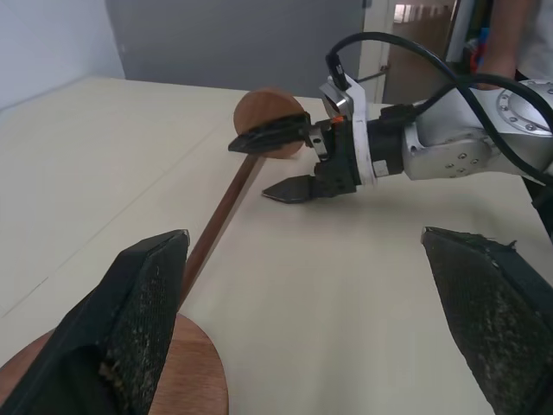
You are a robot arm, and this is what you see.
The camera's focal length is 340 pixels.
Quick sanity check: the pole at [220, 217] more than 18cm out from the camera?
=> Yes
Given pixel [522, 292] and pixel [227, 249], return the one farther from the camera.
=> pixel [227, 249]
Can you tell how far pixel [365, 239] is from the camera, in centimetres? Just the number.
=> 29.1
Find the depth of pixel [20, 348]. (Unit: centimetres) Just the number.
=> 21.9
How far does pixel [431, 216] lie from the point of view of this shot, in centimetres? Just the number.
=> 31.2
